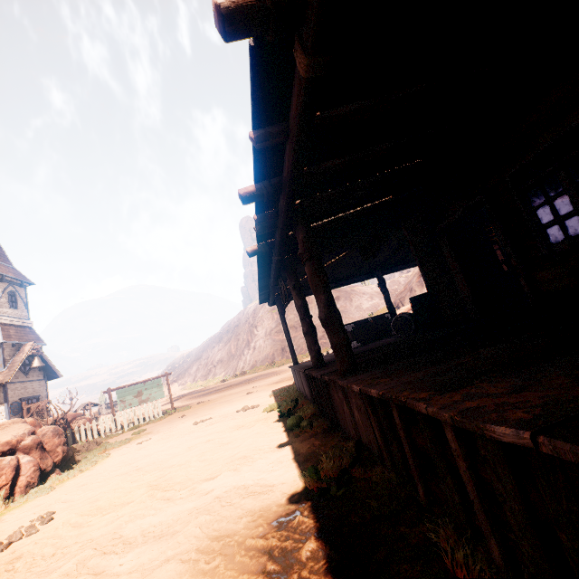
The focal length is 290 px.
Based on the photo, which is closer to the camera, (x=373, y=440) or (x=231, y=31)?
(x=231, y=31)

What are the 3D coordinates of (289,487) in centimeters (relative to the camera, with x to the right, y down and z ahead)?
(1, 236, 346)

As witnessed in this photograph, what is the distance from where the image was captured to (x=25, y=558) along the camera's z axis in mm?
3707

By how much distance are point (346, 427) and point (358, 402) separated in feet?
4.22

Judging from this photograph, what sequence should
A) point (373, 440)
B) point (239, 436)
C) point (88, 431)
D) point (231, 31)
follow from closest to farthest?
1. point (231, 31)
2. point (373, 440)
3. point (239, 436)
4. point (88, 431)

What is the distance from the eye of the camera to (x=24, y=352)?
21891mm

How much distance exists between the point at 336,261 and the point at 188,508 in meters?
7.71

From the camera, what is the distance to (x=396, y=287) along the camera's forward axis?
1989 inches

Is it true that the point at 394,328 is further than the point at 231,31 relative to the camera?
Yes

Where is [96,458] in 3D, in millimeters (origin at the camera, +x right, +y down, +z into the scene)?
(-5963, 5209, 8938)

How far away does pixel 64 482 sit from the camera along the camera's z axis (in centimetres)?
729

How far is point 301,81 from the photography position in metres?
2.19

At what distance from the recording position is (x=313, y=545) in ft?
7.64

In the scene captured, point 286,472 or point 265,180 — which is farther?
point 286,472

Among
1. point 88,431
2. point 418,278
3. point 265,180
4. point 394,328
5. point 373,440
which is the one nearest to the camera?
point 373,440

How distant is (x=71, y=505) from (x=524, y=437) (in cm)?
736

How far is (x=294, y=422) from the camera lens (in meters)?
5.71

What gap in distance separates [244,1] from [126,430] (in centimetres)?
1768

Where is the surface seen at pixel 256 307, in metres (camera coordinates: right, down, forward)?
(-7.18, 3.83, 62.91)

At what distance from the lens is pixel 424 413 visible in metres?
2.00

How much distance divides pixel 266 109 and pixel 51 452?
35.4 feet

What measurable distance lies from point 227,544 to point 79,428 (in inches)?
607

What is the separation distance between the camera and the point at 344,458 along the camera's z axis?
139 inches
